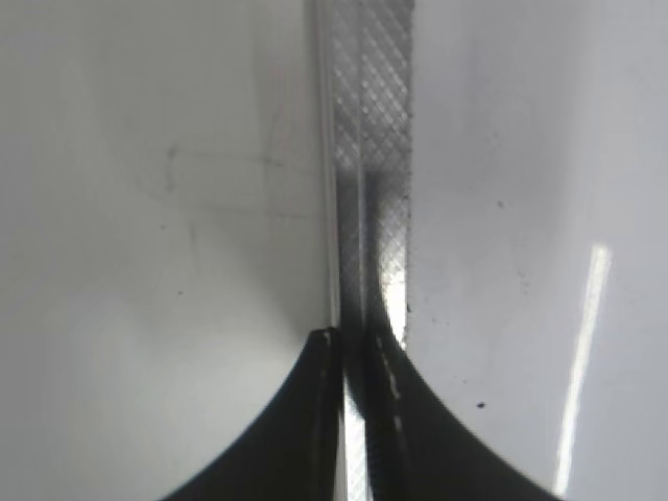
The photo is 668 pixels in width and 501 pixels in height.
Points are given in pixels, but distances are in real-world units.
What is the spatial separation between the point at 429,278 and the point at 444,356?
0.073 ft

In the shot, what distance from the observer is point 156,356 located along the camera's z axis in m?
0.116

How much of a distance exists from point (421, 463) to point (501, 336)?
0.207ft

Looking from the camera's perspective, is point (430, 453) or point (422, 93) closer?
point (430, 453)

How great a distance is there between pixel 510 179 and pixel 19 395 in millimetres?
117

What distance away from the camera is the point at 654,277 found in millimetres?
125

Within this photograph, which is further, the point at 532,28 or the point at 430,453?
the point at 532,28

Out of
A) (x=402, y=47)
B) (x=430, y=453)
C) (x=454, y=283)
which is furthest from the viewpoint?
(x=454, y=283)

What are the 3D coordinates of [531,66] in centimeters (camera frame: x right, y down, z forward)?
(3.9, -3.3, 10.3)

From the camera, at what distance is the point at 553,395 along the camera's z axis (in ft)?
0.437

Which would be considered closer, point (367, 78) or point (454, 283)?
point (367, 78)

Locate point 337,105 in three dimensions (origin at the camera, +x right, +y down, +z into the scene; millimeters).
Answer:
(1, -24, 98)

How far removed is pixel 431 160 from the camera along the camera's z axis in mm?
106

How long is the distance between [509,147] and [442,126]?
0.64 inches

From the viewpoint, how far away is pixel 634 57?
0.106 meters

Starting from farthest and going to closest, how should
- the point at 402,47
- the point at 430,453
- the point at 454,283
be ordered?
the point at 454,283 > the point at 402,47 > the point at 430,453

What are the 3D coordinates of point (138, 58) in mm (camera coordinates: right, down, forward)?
(-36, -32, 95)

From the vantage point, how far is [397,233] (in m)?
0.109

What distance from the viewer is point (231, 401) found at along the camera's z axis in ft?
0.401

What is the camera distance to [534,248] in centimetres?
11.8

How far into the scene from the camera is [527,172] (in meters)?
0.111

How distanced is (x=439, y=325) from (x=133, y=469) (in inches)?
3.21
